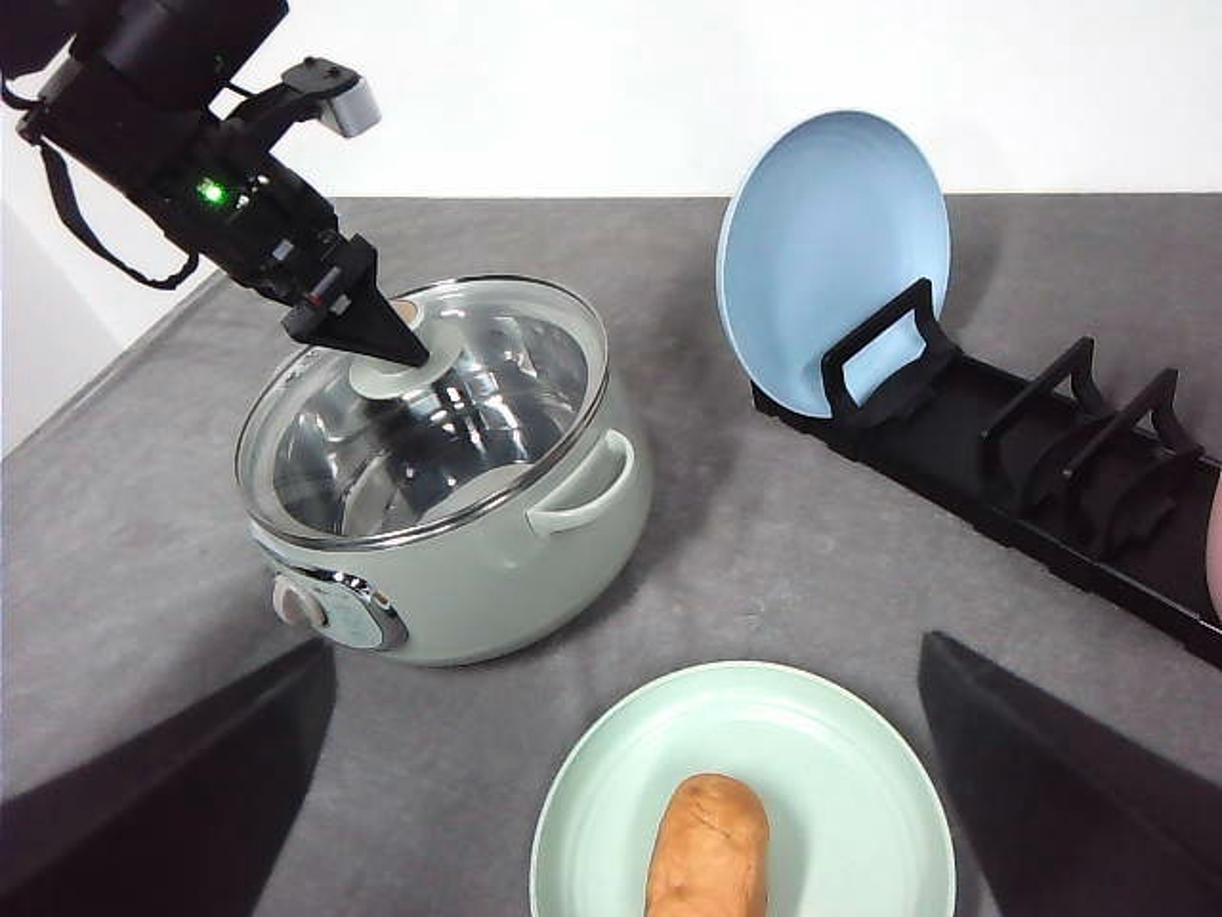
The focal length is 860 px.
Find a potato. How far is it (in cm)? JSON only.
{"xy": [707, 845], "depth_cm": 38.6}
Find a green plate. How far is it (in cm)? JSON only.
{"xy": [802, 734], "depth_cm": 45.9}
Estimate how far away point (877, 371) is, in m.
0.61
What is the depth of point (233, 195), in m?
0.42
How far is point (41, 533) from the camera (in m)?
0.75
